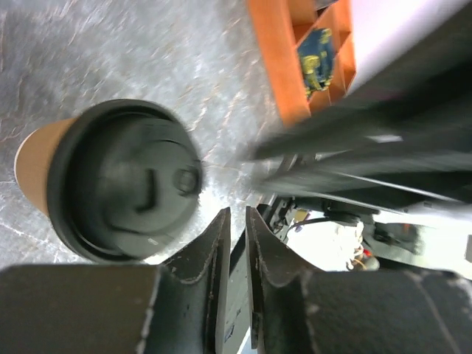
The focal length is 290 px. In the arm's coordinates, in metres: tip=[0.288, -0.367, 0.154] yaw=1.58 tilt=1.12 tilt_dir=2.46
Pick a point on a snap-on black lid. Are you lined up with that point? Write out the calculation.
Snap-on black lid: pixel (125, 177)
Spot straight below the gripper: (189, 205)
Gap right in the picture: about -0.042 m
Gap up in the picture: about 0.020 m
Picture right, in the arm's axes = (cos(yaw), sin(yaw)) = (cos(1.58), sin(1.58)) = (-0.009, 1.000)
Picture up, in the arm's axes = (-sin(yaw), cos(yaw)) = (-1.000, -0.009)
Move = gap right * picture right + gap up * picture up = -0.042 * (-0.009, 1.000) + 0.020 * (-1.000, -0.009) = (-0.020, -0.042) m
Goal = tip + move = (0.288, -0.367) + (-0.020, -0.042) = (0.268, -0.409) m
Length of the move = sqrt((-0.020)^2 + (-0.042)^2) = 0.047 m
Lined up (within 0.02 m)? 0.047 >= 0.02, so no
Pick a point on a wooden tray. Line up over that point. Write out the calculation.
Wooden tray: pixel (282, 22)
Spot straight below the gripper: (189, 205)
Gap right in the picture: about 0.213 m
Gap up in the picture: about 0.185 m
Picture right, in the arm's axes = (cos(yaw), sin(yaw)) = (cos(1.58), sin(1.58)) = (-0.009, 1.000)
Picture up, in the arm's axes = (-sin(yaw), cos(yaw)) = (-1.000, -0.009)
Move = gap right * picture right + gap up * picture up = 0.213 * (-0.009, 1.000) + 0.185 * (-1.000, -0.009) = (-0.187, 0.211) m
Goal = tip + move = (0.288, -0.367) + (-0.187, 0.211) = (0.101, -0.156) m
Length of the move = sqrt((-0.187)^2 + 0.211^2) = 0.282 m
Lined up to begin with (within 0.02 m)? 0.282 >= 0.02, so no
